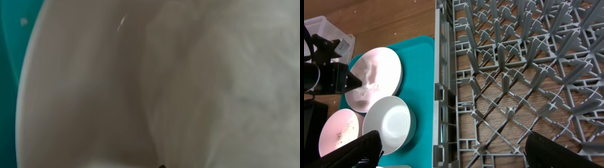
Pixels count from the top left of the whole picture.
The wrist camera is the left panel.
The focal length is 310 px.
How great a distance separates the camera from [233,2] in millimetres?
90

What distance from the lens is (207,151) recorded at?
101mm

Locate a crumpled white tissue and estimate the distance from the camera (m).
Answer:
[274, 89], 0.094 m

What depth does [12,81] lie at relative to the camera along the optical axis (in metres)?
0.105

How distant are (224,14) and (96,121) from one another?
54mm

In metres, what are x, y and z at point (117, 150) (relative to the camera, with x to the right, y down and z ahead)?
(-0.011, 0.022, 0.108)

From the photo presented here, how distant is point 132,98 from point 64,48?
27 mm

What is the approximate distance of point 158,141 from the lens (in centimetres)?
10.6

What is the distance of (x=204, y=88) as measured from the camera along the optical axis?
0.098 meters

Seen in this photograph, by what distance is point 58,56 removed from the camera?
100 mm

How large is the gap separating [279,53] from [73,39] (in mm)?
64

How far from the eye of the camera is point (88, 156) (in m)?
0.109

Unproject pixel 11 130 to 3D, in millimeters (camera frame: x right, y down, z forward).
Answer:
(-45, 15, 107)

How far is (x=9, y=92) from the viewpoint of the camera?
105mm

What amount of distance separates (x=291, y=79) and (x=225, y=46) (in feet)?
0.076
